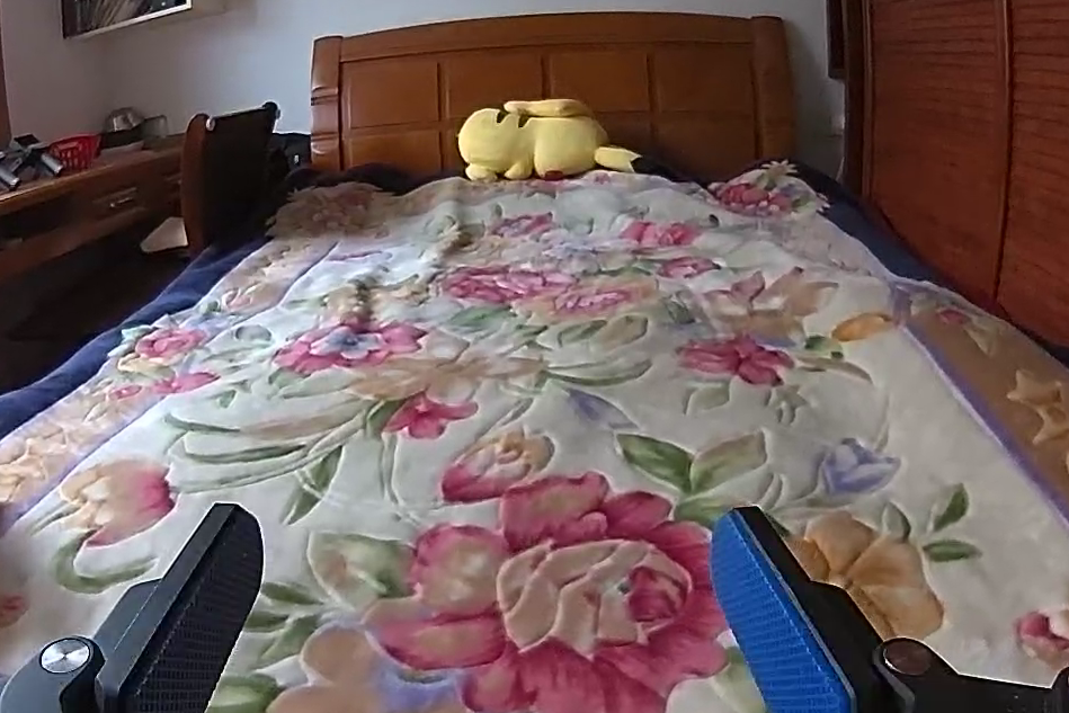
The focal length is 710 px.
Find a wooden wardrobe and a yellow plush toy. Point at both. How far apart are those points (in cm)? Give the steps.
Wooden wardrobe: pixel (1007, 126), depth ~ 91.6 cm
Yellow plush toy: pixel (532, 136), depth ~ 170.9 cm
Difference across the image ~ 78.2 cm
Depth difference = 170.9 - 91.6 = 79.3 cm
Total distance = sqrt(difference across the image**2 + depth difference**2) = sqrt(78.2**2 + 79.3**2) = 111.4 cm
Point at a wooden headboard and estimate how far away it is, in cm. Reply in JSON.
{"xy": [694, 91], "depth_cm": 185.1}
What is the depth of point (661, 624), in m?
0.369
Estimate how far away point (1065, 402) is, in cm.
50.3
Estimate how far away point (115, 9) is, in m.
1.806
